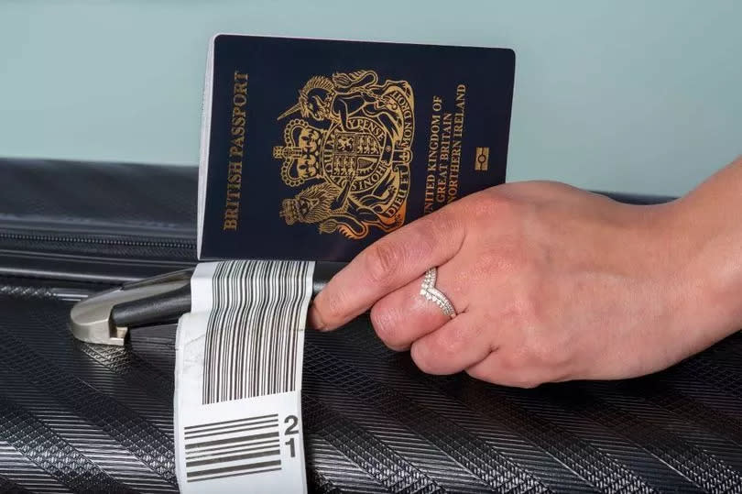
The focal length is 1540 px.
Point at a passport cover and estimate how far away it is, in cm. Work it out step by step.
Position in the image: (343, 142)
Opposite edges: (201, 175), (511, 98)
Size in the image = sqrt((511 - 201)^2 + (175 - 98)^2) = 319 px
Actual size: about 12.9 cm
Depth = focal length * actual size / size in the image = 1540 * 12.9 / 319 = 62.3 cm
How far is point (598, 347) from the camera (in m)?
0.613
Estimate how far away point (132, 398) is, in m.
0.601
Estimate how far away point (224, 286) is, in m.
0.624
